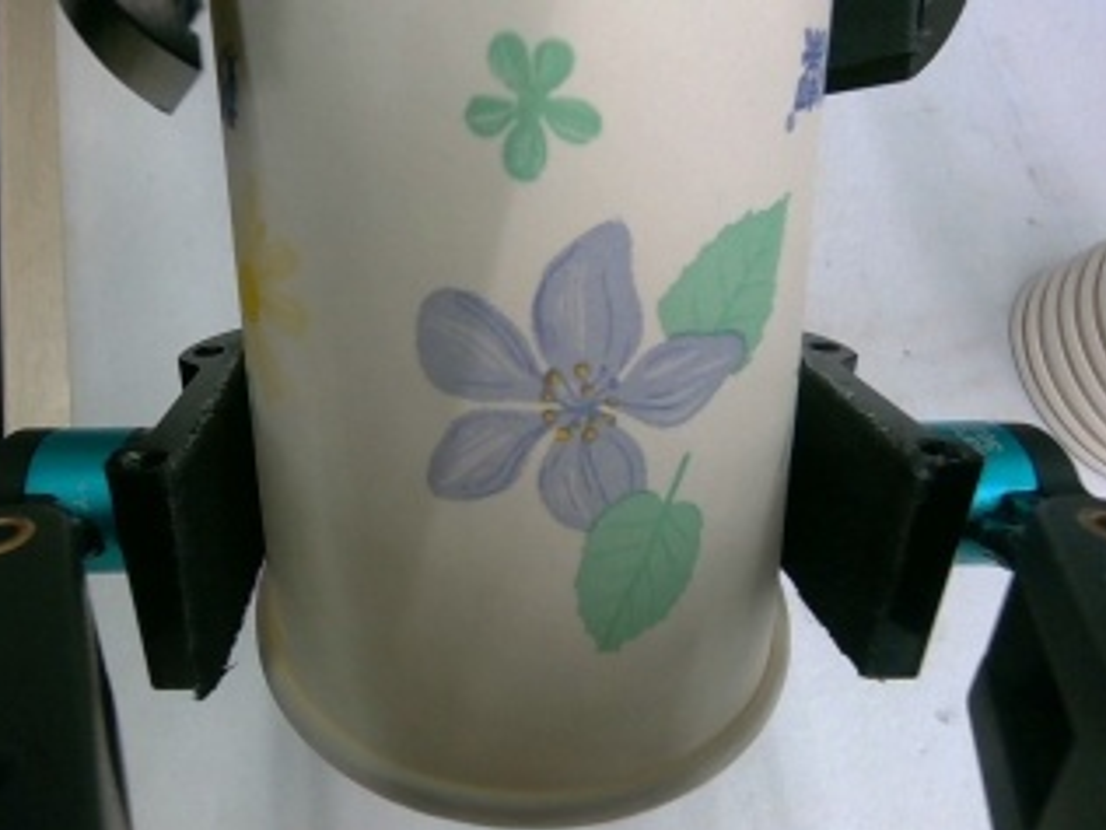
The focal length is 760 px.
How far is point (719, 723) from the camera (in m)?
0.087
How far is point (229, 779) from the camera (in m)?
0.149
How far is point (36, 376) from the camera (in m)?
0.165
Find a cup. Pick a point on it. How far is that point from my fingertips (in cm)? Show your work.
Where the fingertips would meet: at (507, 463), depth ≈ 11.2 cm
Cup: at (523, 166), depth ≈ 6.2 cm
Ahead = object depth - fingertip depth = 6.2 - 11.2 = -5.0 cm
Right of the fingertips ≈ -0.3 cm
Down from the fingertips ≈ -2.7 cm
Straight-line distance = √(ahead² + right² + down²) = √((-5.0)² + (-0.3)² + (-2.7)²) = 5.7 cm
